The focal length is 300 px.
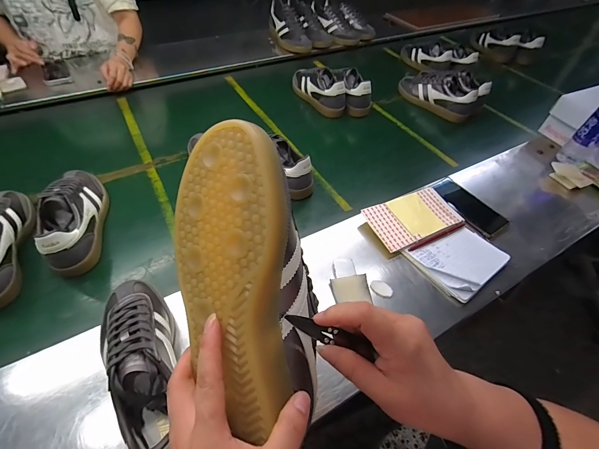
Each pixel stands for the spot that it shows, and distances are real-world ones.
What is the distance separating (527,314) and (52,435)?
1.490m

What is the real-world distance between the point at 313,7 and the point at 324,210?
1.003 m

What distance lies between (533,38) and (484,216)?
3.307ft

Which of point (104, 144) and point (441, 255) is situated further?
point (104, 144)

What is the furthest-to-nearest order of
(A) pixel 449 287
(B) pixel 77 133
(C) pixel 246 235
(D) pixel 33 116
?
1. (B) pixel 77 133
2. (D) pixel 33 116
3. (A) pixel 449 287
4. (C) pixel 246 235

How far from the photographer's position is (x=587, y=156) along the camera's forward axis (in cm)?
75.3

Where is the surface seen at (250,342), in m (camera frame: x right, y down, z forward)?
(-0.034, 0.082, 0.208)

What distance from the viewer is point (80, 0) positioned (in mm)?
914

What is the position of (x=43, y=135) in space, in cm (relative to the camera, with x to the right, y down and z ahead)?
(-90.3, -31.5, 106.0)

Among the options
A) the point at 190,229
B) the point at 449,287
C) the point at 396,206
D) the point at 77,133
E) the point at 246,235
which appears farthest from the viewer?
the point at 77,133

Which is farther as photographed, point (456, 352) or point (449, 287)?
point (456, 352)

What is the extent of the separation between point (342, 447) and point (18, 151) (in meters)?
1.288

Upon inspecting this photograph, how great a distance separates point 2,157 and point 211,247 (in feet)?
3.881

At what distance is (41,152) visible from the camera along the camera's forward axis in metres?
1.063

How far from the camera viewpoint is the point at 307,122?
960 millimetres

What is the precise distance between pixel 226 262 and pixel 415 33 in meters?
1.515

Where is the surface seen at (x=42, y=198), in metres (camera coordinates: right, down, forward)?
(-0.452, -0.046, 0.528)

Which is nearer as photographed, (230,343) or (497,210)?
(230,343)

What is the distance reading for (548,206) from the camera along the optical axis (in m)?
0.683

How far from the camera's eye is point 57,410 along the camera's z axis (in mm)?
384

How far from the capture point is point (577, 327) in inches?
47.86

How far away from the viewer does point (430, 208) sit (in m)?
0.628

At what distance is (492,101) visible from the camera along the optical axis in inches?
53.54
